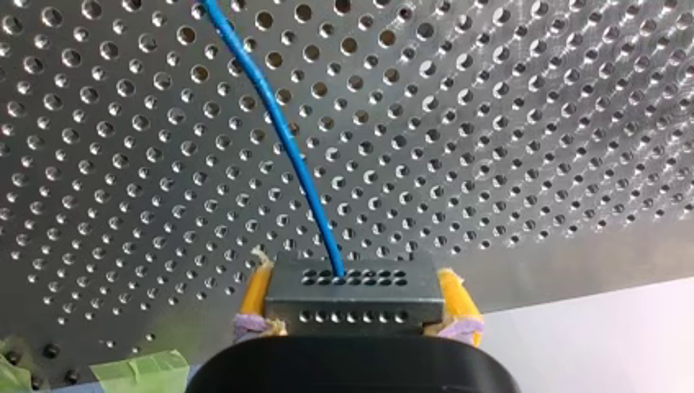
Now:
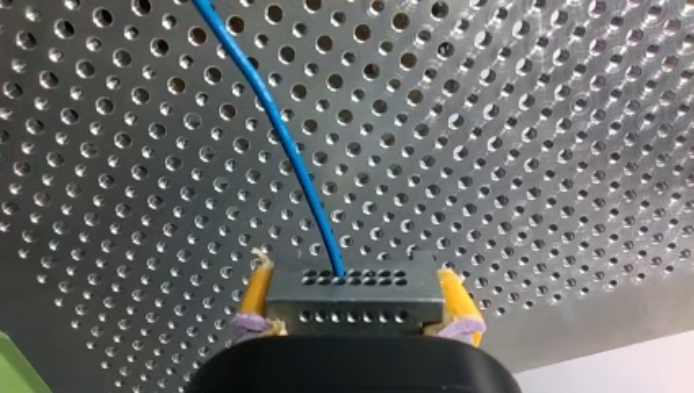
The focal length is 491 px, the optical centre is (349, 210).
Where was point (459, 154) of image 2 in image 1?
[426, 72]
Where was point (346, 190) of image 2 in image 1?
[302, 101]
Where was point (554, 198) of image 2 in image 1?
[521, 131]
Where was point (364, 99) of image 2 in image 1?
out of view
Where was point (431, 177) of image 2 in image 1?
[395, 94]
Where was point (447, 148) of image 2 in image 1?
[415, 62]
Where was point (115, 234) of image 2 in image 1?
[43, 128]
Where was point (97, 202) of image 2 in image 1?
[23, 88]
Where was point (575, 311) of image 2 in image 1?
[531, 256]
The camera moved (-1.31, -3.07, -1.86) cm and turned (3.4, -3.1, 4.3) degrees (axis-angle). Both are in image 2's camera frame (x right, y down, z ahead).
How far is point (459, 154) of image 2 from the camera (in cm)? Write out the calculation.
Same point in image 1: (426, 72)
Lens distortion: small
Without the rotation = (426, 72) rotated by (-3.4, 3.1, -4.3) degrees = (443, 95)
Parallax in y = 95 - 154 = -59 px
Pixels from centre = 95 - 210 = -115 px
Depth = (focal length * move down - pixels from centre * move ahead) / parallax = (491 * (-3.07) - (-115) * (-1.86)) / (-59) = (-1507.37 - 213.9) / (-59) = -1721.27 / (-59) = 29.2 cm
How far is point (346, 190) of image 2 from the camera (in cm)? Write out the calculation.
Same point in image 1: (302, 101)
Lens distortion: small
Without the rotation = (302, 101) rotated by (-3.4, 3.1, -4.3) degrees = (322, 134)
Parallax in y = 134 - 190 = -56 px
Pixels from centre = 134 - 210 = -76 px
Depth = (focal length * move down - pixels from centre * move ahead) / parallax = (491 * (-3.07) - (-76) * (-1.86)) / (-56) = (-1507.37 - 141.36) / (-56) = -1648.73 / (-56) = 29.4 cm
